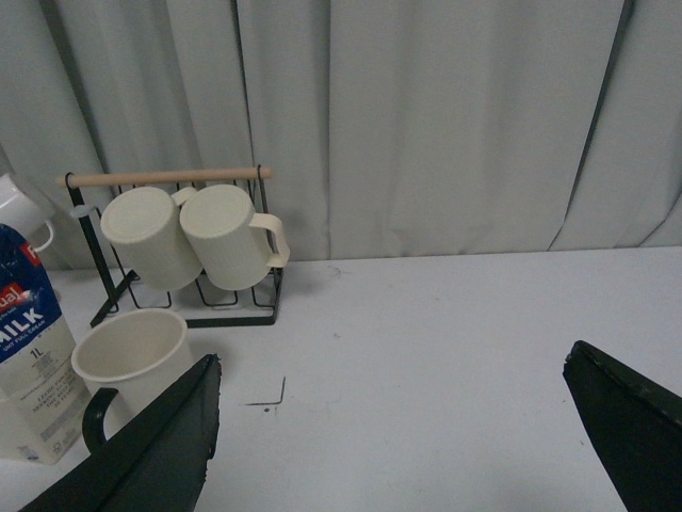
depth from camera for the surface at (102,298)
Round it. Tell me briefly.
Looks like 58 centimetres.
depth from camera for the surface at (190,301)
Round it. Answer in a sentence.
The surface at (190,301) sits about 55 centimetres away.
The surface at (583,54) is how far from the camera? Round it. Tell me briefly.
Depth: 47 centimetres.
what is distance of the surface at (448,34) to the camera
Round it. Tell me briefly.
Approximately 46 centimetres.
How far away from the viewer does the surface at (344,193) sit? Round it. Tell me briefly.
Maybe 57 centimetres.
